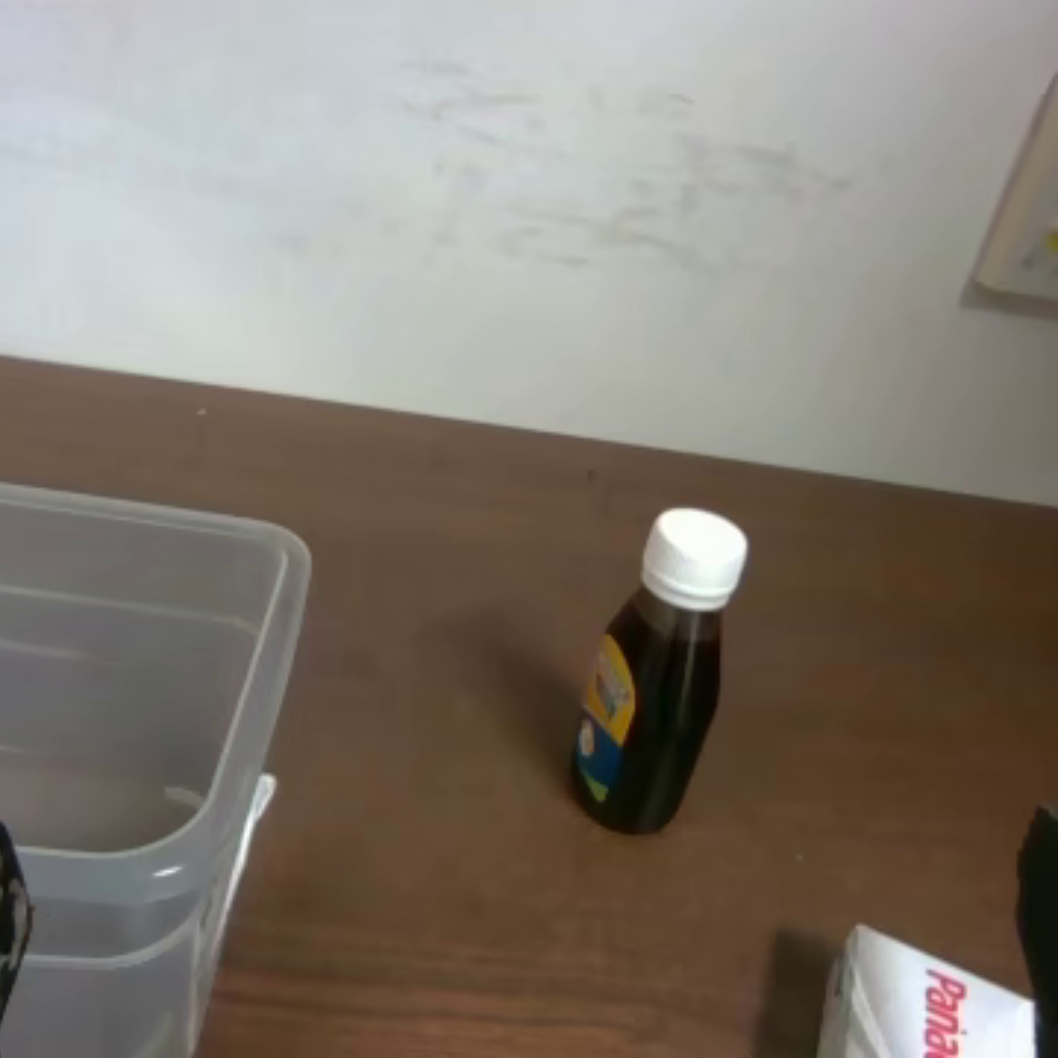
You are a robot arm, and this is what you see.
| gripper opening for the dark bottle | 3.9 cm. |
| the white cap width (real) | 2.9 cm. |
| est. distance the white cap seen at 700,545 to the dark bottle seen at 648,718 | 6.2 cm. |
